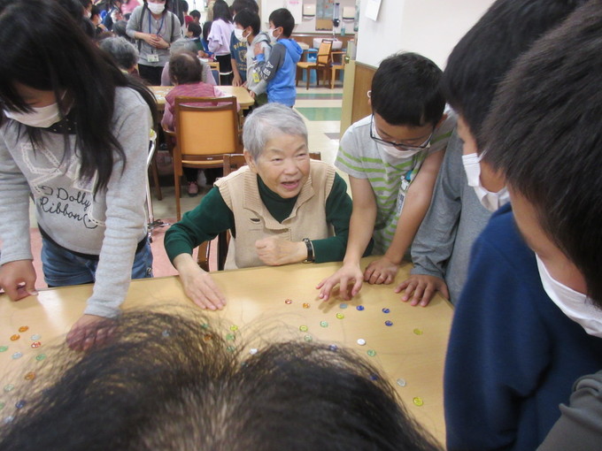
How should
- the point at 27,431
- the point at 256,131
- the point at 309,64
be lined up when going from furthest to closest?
1. the point at 309,64
2. the point at 256,131
3. the point at 27,431

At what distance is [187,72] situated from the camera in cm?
362

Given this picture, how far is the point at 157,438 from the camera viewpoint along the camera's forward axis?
319 mm

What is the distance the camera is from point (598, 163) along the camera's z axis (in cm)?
31

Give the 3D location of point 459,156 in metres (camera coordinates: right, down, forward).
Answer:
(0.45, -0.19, 1.14)

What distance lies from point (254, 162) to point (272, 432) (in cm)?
113

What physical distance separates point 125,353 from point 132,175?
2.39ft

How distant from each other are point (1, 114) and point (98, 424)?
976 mm

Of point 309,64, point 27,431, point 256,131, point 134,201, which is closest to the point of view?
point 27,431

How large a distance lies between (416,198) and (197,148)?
248cm

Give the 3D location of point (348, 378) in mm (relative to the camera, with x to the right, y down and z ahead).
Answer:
(43, 138, 360)

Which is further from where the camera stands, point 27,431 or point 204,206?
point 204,206

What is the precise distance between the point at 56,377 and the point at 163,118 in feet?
12.1

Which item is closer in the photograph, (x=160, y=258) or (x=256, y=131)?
(x=256, y=131)

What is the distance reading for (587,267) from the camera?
0.36 m

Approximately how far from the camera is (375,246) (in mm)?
1555

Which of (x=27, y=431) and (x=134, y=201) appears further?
(x=134, y=201)

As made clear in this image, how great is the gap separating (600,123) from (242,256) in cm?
131

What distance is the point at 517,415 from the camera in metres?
0.63

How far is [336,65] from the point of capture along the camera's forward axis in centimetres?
994

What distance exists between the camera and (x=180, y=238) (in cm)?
133

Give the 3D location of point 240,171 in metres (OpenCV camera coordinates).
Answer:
(-0.22, -0.20, 1.46)

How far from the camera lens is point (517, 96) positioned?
15.0 inches
